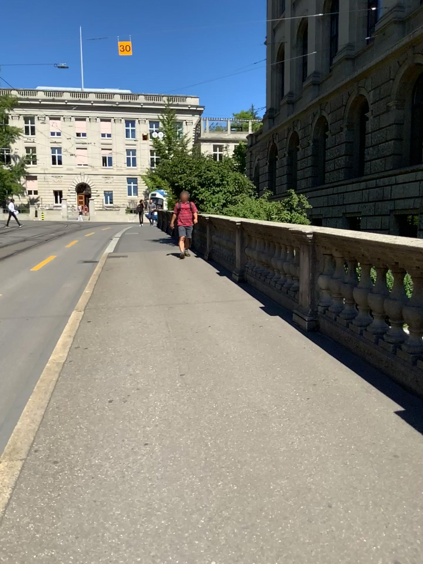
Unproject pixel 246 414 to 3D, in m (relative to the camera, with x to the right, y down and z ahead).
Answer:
(0.23, 0.90, 3.15)

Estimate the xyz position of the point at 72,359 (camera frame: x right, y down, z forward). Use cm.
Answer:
(-127, 72, 427)

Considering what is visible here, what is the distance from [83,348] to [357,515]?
10.3ft

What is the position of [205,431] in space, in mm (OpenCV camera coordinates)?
(-47, 945, 2920)

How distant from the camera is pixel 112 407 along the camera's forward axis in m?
3.28

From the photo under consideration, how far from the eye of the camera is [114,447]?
108 inches

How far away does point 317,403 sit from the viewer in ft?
10.7

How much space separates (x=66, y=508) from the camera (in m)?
2.20

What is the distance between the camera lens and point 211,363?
412cm

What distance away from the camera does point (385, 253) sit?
365 cm

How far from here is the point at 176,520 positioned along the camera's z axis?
6.97 feet

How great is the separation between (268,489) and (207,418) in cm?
85

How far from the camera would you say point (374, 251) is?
12.4 ft

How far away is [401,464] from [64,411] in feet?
7.09

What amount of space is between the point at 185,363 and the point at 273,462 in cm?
170

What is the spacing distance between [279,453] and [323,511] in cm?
52

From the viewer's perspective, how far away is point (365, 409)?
311 cm

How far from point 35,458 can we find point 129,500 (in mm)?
732
